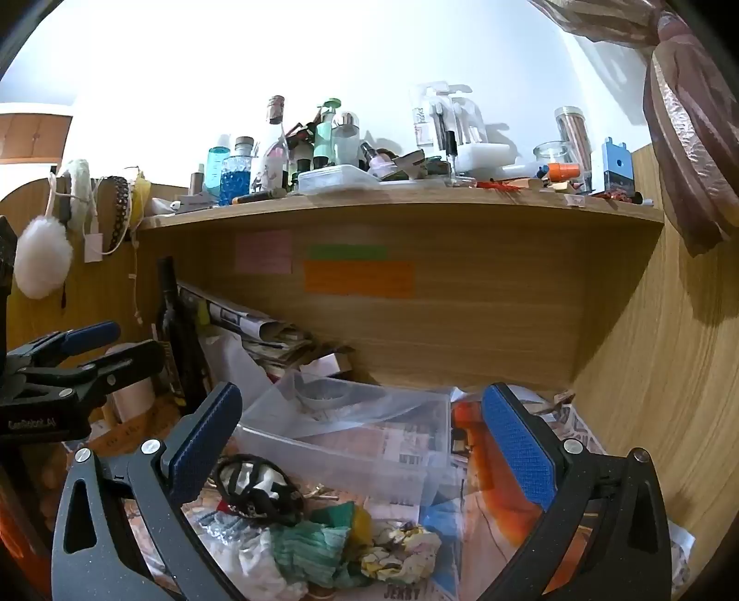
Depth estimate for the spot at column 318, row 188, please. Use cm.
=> 26.0 cm
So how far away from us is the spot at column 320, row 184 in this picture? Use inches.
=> 10.1 in
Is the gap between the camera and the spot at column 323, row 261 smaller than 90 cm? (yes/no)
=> yes
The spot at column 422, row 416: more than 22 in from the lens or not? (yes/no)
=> no
